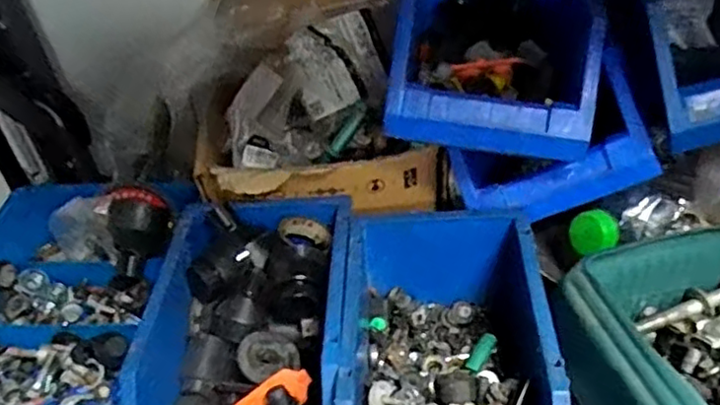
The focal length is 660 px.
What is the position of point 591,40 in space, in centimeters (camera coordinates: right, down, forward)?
(17.3, -12.0, 49.2)

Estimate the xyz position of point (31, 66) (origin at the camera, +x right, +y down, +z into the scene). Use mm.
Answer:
(-369, -151, 778)

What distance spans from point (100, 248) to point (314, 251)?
216mm

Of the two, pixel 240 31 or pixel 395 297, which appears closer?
pixel 395 297

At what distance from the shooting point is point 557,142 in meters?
0.499

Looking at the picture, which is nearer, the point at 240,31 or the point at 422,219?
the point at 422,219

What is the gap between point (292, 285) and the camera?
510 mm

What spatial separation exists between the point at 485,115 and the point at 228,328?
0.848 ft

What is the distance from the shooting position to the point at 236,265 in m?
0.542

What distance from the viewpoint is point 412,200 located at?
0.598m

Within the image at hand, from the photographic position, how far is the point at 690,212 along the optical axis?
539 millimetres

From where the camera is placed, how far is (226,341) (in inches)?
20.46

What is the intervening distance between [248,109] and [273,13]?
10.2 centimetres

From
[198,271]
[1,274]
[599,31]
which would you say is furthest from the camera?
[1,274]

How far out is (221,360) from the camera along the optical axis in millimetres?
520

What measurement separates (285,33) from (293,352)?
33.6 cm

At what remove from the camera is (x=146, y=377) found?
18.01 inches

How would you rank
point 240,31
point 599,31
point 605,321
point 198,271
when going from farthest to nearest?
1. point 240,31
2. point 198,271
3. point 599,31
4. point 605,321

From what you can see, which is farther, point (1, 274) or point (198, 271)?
point (1, 274)

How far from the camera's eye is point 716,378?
18.70 inches

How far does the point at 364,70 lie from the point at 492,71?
0.134 meters

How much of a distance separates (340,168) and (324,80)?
146 mm

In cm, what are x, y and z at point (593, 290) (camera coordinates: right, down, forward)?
(16.6, 6.2, 45.6)
